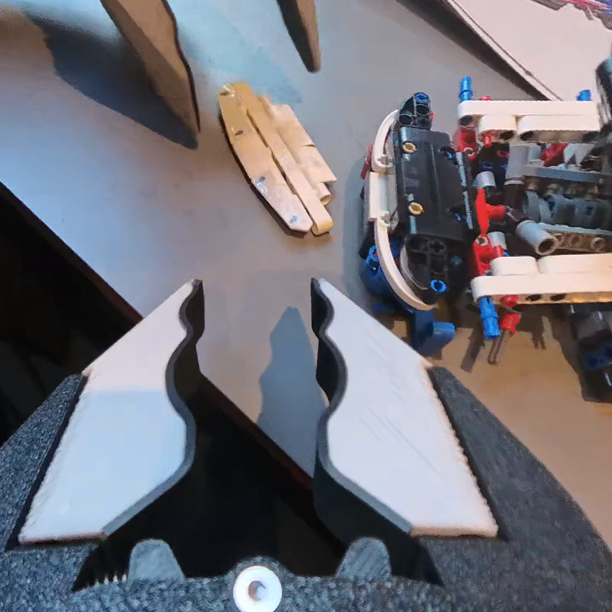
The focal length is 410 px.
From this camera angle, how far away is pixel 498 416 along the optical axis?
17.3 centimetres

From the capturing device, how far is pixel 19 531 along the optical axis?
5.6 cm

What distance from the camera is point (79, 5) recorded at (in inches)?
9.71

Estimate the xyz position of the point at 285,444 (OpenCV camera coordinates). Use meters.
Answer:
(-0.009, 0.053, 0.154)

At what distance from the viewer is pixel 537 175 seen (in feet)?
0.611

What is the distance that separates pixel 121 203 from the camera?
0.624 ft

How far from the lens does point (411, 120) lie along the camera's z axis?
0.187 metres

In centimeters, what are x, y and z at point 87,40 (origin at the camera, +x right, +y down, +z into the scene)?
(-12.8, -15.3, 23.4)

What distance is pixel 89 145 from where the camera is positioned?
0.202 metres

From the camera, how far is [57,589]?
5.0 centimetres

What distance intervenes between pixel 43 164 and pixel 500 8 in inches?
11.55

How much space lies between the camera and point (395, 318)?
7.33 inches

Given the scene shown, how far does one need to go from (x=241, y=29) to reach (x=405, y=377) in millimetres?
253

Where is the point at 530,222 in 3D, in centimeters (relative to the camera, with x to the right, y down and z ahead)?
(8.5, -3.1, 17.3)
